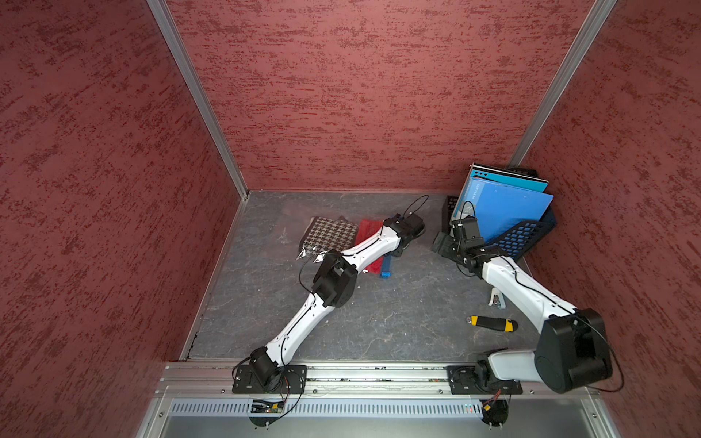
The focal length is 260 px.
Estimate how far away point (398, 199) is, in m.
1.221
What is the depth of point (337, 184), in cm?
123.9
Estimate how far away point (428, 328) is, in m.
0.851
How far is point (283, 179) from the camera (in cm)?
121.9
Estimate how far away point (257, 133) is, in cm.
102.9
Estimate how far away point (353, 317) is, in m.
0.873
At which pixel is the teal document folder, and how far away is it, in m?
(477, 172), 0.876 m
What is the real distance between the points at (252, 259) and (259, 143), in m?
0.462
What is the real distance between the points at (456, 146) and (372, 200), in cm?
41.6
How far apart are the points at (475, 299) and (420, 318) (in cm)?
21.2
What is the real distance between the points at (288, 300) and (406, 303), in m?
0.409
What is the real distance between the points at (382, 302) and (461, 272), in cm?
29.1
